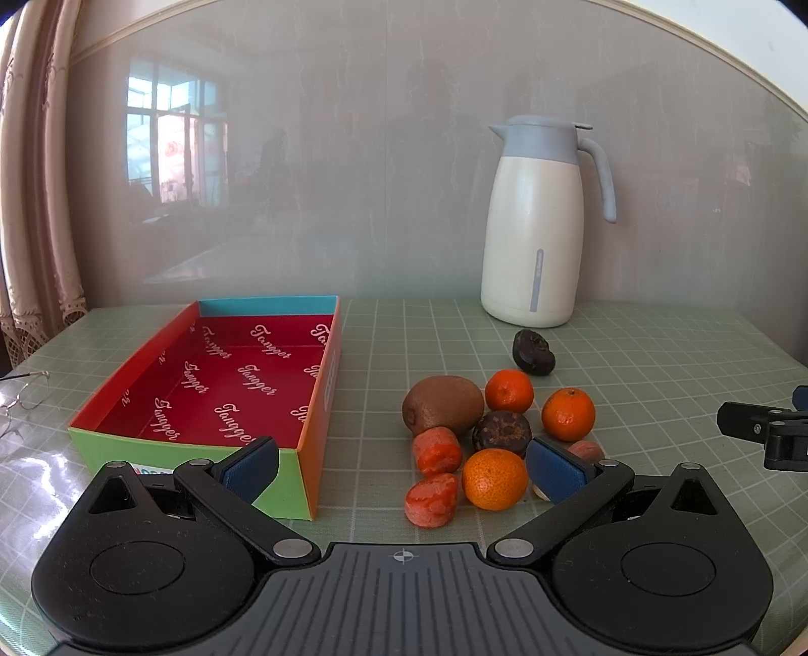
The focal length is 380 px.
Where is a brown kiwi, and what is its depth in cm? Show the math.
Position in the image: (443, 405)
Endpoints: (402, 404), (485, 408)
Size in pixels = √((485 − 402)² + (408 − 404)²) = 83 px
Real size ≈ 6.0 cm
Distance from the camera = focal length × real size / size in pixels = 380 × 6.0 / 83 = 27.5 cm
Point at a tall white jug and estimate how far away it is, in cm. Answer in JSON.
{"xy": [536, 222], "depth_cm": 40.9}
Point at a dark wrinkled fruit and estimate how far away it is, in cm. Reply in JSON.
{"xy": [501, 430], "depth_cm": 24.7}
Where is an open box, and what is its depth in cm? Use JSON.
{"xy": [217, 389], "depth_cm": 32.1}
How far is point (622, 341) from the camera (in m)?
0.43
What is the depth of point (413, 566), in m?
0.06
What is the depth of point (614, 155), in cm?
47.7
